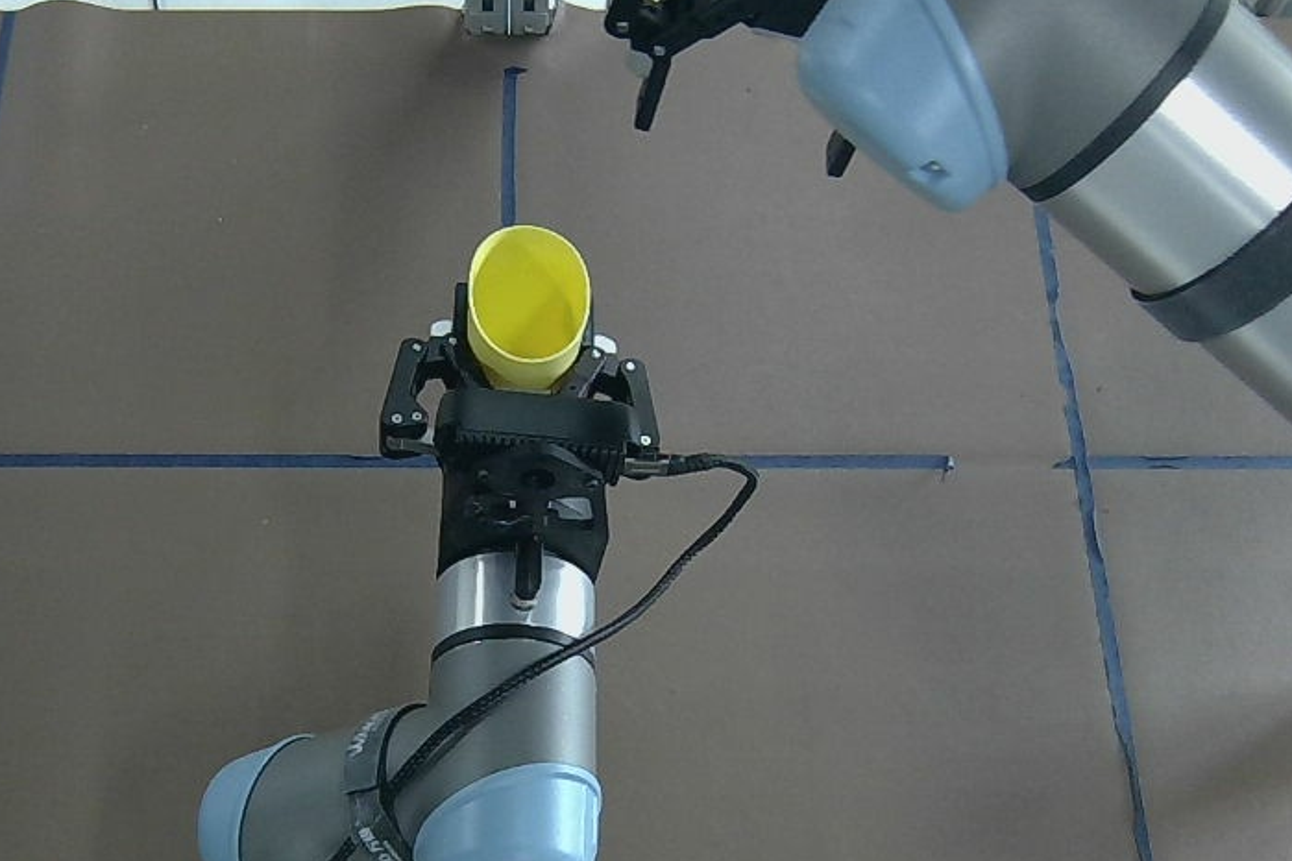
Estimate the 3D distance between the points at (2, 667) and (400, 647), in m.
0.258
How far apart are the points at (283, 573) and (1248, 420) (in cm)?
68.2
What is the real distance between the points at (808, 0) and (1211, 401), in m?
0.552
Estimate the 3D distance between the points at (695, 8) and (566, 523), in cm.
22.4
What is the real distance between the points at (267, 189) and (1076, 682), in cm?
67.9
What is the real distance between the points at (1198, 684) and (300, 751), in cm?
59.5
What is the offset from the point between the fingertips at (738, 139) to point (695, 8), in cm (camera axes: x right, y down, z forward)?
-2.7, -3.1, -6.3
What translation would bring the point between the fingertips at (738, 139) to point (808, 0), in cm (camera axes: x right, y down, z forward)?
1.7, -2.8, -7.6
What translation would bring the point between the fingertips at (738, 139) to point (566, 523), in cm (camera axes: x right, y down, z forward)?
-8.0, 17.8, -0.2
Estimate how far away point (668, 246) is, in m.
0.960
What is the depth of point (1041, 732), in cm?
83.0
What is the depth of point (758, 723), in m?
0.831
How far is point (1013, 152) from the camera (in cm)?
38.5
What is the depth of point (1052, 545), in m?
0.880
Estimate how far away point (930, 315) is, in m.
0.941
